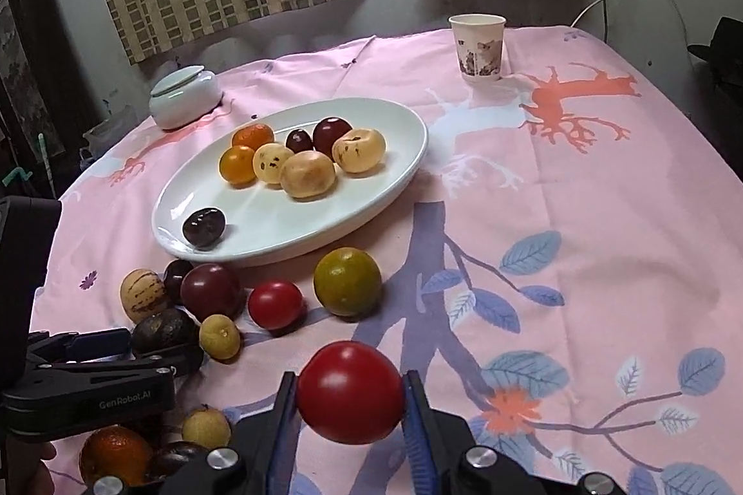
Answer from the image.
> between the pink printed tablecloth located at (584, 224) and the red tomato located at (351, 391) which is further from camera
The pink printed tablecloth lies farther out.
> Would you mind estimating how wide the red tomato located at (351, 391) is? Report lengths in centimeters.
About 3.3 cm across.
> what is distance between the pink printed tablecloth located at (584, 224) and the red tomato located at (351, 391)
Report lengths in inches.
Approximately 8.2 in.
